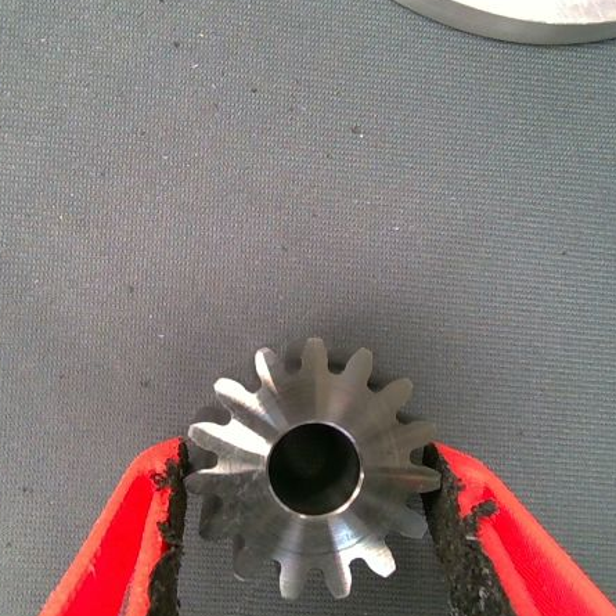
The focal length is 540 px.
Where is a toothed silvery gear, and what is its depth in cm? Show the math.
Location: (314, 476)
Edge pixels: (312, 339), (312, 569)
Apparent span = 569 - 339 = 230 px
True span: about 3.7 cm
Depth = focal length * true span / apparent span = 540 * 3.7 / 230 = 8.7 cm
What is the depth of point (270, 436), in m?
0.086
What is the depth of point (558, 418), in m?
0.108
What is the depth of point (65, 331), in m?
0.104
